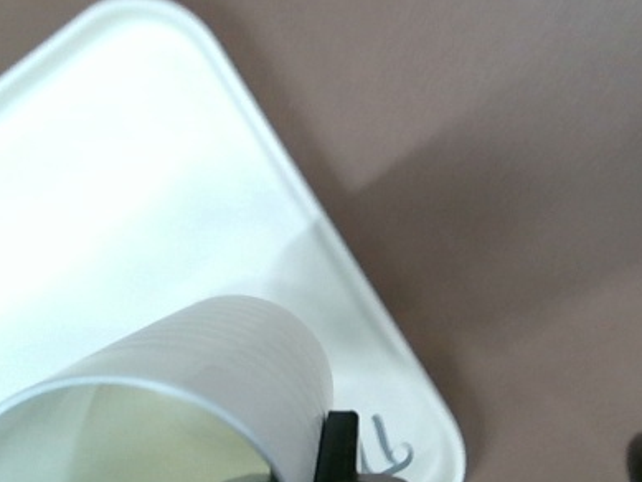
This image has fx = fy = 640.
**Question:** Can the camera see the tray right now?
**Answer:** yes

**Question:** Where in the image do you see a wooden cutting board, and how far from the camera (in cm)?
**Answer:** I can't tell, because I don't see any wooden cutting board.

